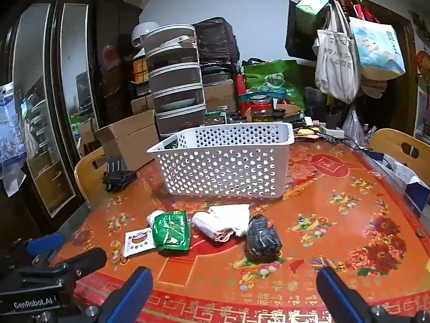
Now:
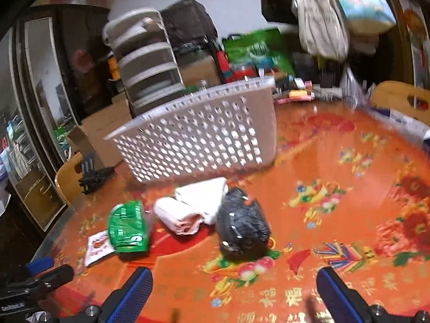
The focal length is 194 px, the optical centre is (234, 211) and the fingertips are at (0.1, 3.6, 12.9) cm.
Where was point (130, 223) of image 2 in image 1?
[175, 228]
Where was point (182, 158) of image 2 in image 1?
[214, 182]
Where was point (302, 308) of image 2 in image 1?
[298, 293]
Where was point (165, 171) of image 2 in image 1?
[197, 189]
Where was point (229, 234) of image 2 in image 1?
[257, 244]
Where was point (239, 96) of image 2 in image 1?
[268, 147]
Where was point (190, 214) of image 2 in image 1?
[226, 227]
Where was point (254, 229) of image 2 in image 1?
[273, 243]
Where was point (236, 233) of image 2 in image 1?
[262, 244]
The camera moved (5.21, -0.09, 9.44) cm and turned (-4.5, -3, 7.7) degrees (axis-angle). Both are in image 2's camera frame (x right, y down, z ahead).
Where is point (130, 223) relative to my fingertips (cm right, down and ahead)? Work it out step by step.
Match in image 1: (175, 228)
Lens distortion: too large to triangulate
Estimated depth: about 21.3 cm
Right of the camera: about -12.7 cm
Down from the camera: about 1.5 cm
Offset = (right, down, depth) - fingertips = (-12.7, 1.5, 21.3) - (0.1, 3.6, 12.9) = (-12.8, -2.1, 8.4) cm
Is that point where the fingertips would close? no
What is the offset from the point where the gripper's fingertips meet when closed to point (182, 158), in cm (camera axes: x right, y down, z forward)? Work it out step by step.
Match in image 1: (214, 182)
Lens distortion: too large to triangulate
Estimated depth: about 28.6 cm
Right of the camera: about -8.1 cm
Down from the camera: about -8.3 cm
Offset = (right, down, depth) - fingertips = (-8.1, -8.3, 28.6) - (0.1, 3.6, 12.9) = (-8.2, -11.9, 15.7) cm
Is that point where the fingertips would close? no
